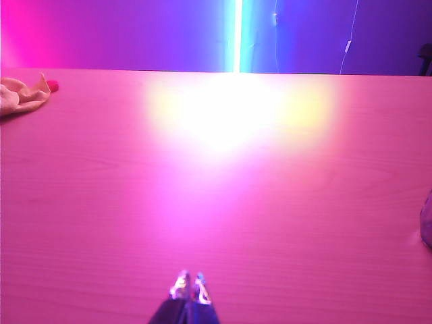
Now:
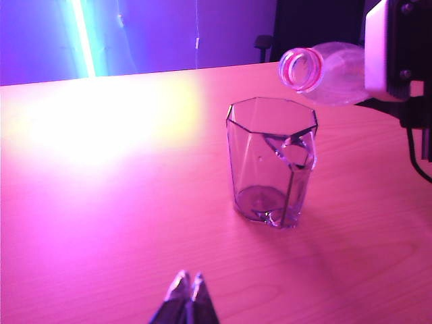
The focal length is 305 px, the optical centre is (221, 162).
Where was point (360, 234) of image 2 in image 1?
out of view
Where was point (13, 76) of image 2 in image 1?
[173, 63]
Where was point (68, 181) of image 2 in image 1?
[239, 168]
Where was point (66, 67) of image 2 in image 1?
[216, 60]
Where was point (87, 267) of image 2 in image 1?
[261, 257]
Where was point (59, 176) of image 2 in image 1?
[231, 161]
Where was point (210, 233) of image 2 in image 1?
[393, 263]
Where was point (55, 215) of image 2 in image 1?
[230, 198]
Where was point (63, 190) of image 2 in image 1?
[235, 175]
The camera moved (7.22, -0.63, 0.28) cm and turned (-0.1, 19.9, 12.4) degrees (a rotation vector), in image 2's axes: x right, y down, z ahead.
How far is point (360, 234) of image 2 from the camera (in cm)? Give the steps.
Same point in image 1: out of view, so can't triangulate
Depth by eye ~ 29.3 cm
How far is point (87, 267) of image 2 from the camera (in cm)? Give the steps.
Same point in image 1: (261, 257)
Lens distortion: small
Corrected for the turn = (261, 257) rotated by (0.1, -19.9, -12.4) degrees = (174, 257)
Shift in x = 174 - 87 = 87 px
Pixels from centre = 174 - 221 = -47 px
Depth = (focal length * move right - pixels from centre * move ahead) / shift = (305 * 7.22 - (-47) * 0.28) / 87 = (2202.1 - (-13.16)) / 87 = 2215.26 / 87 = 25.5 cm
